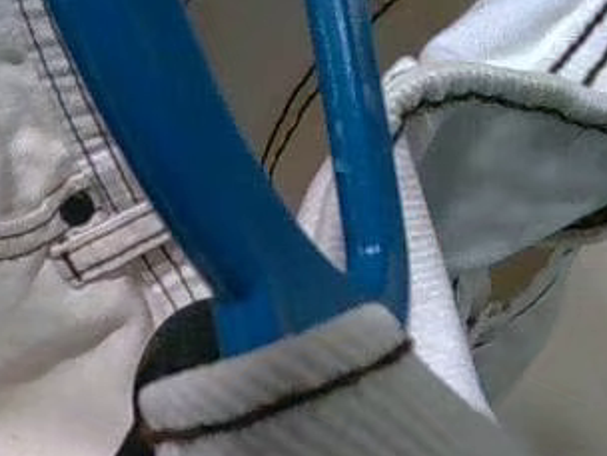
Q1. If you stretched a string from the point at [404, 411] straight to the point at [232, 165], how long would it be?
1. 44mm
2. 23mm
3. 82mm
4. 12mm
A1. 2

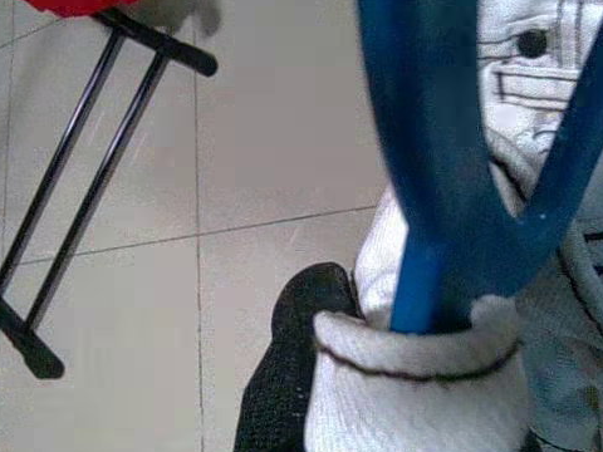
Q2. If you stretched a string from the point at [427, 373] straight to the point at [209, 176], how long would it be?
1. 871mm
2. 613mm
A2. 1

